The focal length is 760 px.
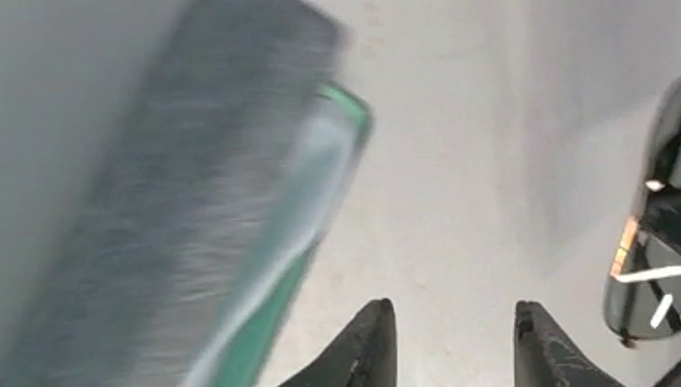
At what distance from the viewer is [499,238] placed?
14.36 inches

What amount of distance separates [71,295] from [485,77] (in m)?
0.202

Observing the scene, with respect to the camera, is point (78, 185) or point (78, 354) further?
point (78, 185)

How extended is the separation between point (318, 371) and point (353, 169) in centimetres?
20.4

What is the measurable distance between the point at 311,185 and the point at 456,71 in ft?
0.306

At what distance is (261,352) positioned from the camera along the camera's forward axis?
28.9 centimetres

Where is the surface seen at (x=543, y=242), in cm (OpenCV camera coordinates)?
(10.6, 2.5, 38.6)

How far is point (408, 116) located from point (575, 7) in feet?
0.377

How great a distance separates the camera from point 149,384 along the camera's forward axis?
0.592ft

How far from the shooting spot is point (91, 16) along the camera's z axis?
240 millimetres

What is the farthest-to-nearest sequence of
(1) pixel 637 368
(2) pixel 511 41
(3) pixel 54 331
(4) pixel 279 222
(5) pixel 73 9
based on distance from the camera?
1. (1) pixel 637 368
2. (2) pixel 511 41
3. (4) pixel 279 222
4. (5) pixel 73 9
5. (3) pixel 54 331

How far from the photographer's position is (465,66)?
33.0 centimetres

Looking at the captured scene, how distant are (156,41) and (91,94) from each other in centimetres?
2.6

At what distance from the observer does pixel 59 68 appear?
0.782 ft

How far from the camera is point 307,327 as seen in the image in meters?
0.309

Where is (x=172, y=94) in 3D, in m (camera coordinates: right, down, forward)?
(-0.043, -0.026, 0.210)

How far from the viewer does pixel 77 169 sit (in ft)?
0.809

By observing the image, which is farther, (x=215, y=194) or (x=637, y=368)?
(x=637, y=368)

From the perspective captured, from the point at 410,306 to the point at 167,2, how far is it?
16.4 cm

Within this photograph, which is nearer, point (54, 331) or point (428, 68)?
point (54, 331)

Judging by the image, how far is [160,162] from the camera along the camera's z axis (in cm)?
20.1

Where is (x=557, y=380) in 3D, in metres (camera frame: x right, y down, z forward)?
(0.028, 0.024, 0.095)

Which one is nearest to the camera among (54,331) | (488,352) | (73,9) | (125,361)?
(125,361)
